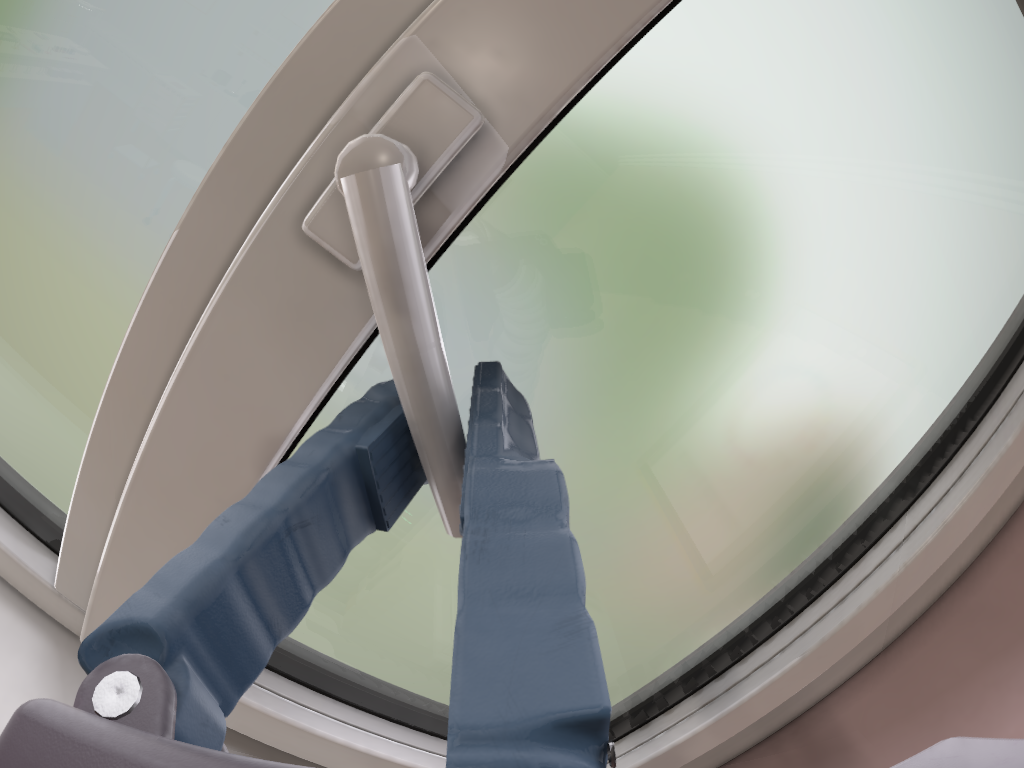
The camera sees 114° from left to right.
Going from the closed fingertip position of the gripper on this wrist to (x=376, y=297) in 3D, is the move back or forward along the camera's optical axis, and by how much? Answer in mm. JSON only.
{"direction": "back", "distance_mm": 61}

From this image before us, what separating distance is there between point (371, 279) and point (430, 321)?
0.79 inches

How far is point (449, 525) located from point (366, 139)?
0.123 m

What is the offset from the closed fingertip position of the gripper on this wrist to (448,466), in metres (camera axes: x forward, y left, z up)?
(-0.037, 0.007, -0.017)

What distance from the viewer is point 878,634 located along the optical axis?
51.2cm

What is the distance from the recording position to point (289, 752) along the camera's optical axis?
0.313m

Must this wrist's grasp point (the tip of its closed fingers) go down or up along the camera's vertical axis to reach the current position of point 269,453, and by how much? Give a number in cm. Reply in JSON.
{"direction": "down", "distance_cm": 2.2}

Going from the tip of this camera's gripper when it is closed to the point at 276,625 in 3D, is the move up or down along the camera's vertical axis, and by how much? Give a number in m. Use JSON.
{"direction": "down", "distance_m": 0.050}

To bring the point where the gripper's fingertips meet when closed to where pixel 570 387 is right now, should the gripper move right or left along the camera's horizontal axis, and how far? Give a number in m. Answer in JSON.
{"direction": "right", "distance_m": 0.048}

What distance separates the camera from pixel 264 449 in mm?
202

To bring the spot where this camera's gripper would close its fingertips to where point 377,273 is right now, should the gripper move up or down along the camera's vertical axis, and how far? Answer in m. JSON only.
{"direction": "up", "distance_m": 0.037}

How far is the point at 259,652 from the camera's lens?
97 mm

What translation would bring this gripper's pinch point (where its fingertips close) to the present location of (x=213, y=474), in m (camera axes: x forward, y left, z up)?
(0.011, 0.123, -0.033)

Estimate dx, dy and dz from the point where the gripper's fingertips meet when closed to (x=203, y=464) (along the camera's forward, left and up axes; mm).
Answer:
(8, 127, -28)

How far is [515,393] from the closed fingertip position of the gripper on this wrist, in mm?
22

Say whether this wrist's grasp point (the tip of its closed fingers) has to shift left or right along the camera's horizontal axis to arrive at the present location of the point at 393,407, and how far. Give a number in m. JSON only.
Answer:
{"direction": "left", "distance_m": 0.025}

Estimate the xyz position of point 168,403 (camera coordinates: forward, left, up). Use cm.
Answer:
(18.8, 14.9, -0.8)

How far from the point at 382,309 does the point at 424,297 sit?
12 millimetres

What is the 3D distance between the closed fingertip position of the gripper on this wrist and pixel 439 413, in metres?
0.046

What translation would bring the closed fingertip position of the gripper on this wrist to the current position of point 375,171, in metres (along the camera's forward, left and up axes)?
(-0.075, 0.021, 0.062)
